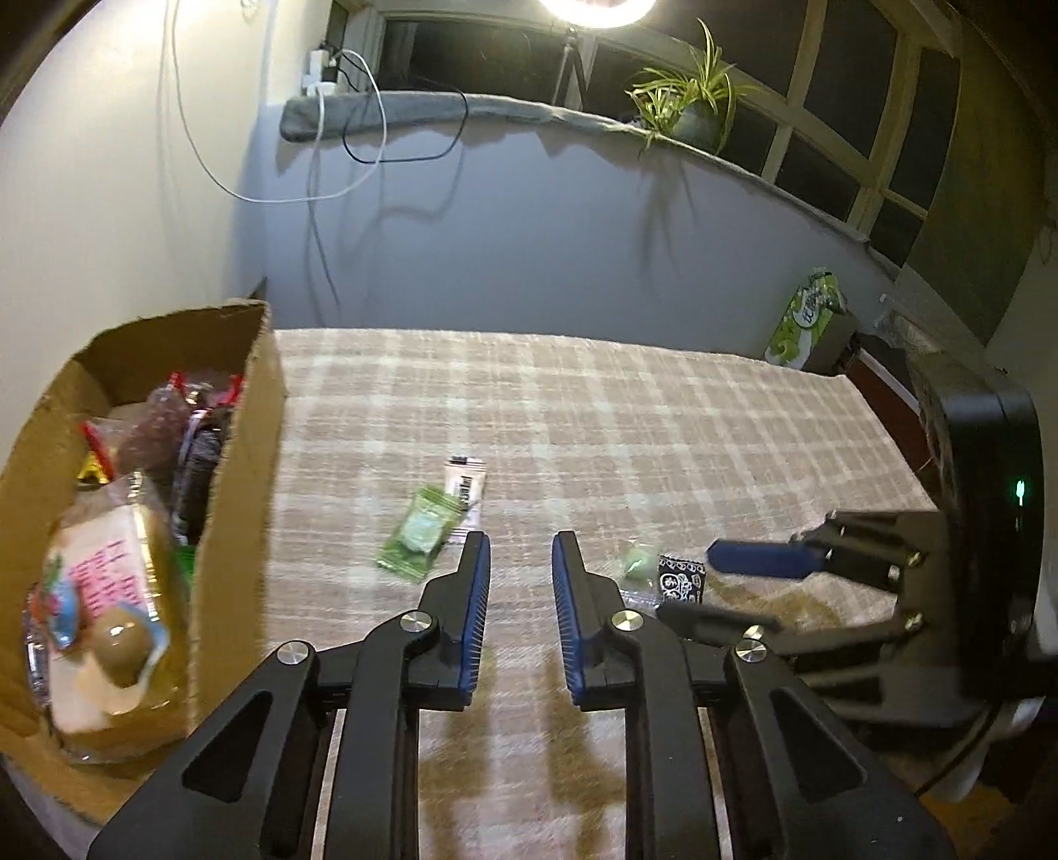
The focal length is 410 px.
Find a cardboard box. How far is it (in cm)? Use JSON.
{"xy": [240, 506], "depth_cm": 13.2}
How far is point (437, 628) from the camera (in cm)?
7.7
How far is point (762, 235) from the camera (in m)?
0.670
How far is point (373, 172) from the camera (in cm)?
51.5
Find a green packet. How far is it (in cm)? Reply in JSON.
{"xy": [409, 554], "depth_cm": 17.5}
